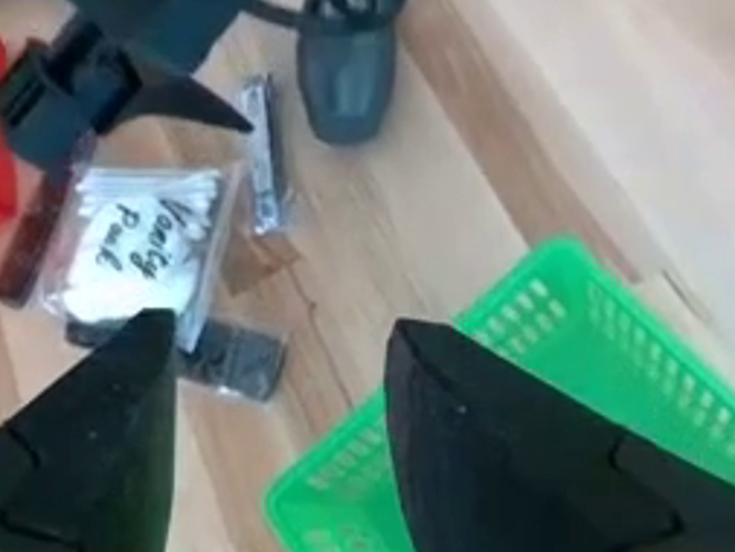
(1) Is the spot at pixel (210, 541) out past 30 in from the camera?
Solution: no
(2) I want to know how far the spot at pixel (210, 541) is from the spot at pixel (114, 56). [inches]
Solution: 8.7 in
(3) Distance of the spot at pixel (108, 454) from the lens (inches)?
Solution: 2.7 in
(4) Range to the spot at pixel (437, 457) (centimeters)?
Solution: 9.2 cm
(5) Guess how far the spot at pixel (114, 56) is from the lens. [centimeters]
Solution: 34.1 cm
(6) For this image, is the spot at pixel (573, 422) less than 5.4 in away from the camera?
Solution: yes
